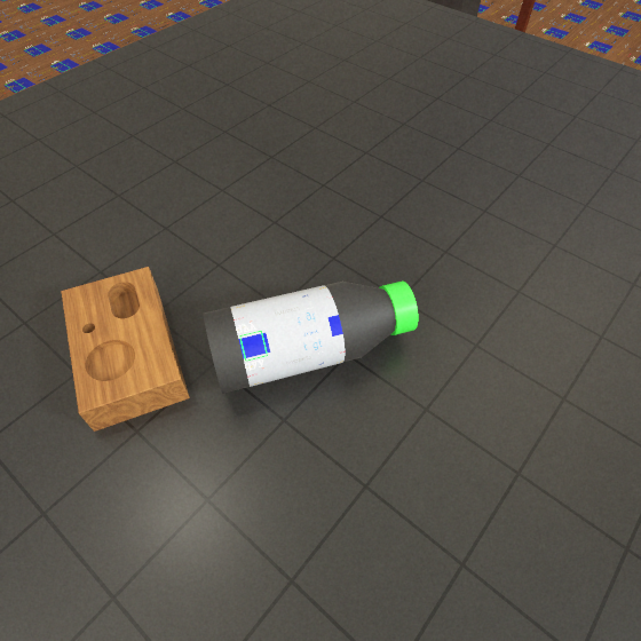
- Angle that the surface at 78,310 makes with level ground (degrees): 0
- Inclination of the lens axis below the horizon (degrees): 53
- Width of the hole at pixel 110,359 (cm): 2.6
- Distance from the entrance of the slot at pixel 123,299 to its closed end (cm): 1.0
